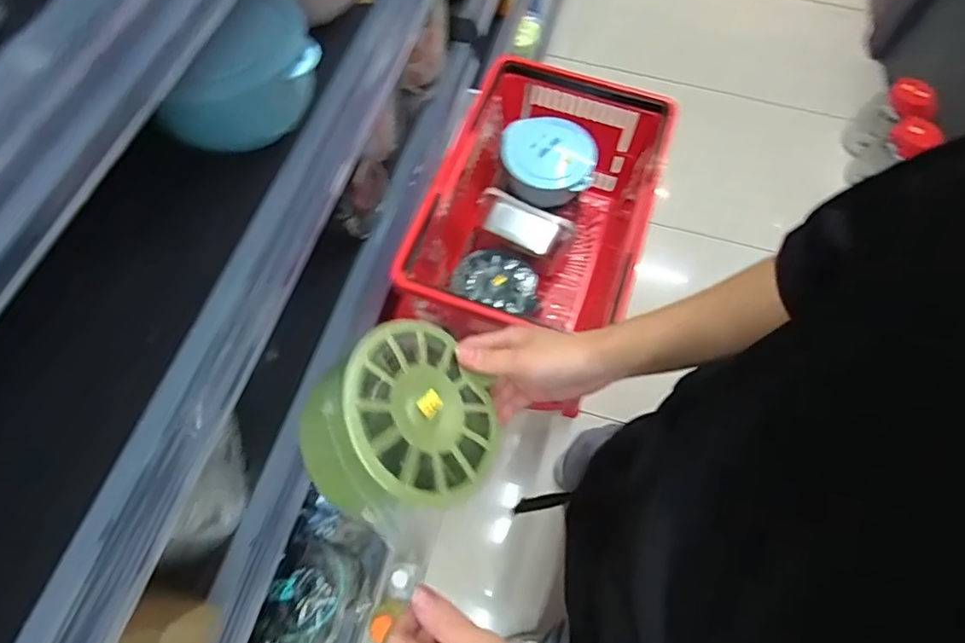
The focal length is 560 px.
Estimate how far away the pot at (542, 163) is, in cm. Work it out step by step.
Endpoints: (499, 158), (598, 158)
Physical span ≈ 17.5 cm
Apparent span = 598 - 499 = 99 px
Depth = focal length · physical span / apparent span = 560 · 17.5 / 99 = 99.0 cm
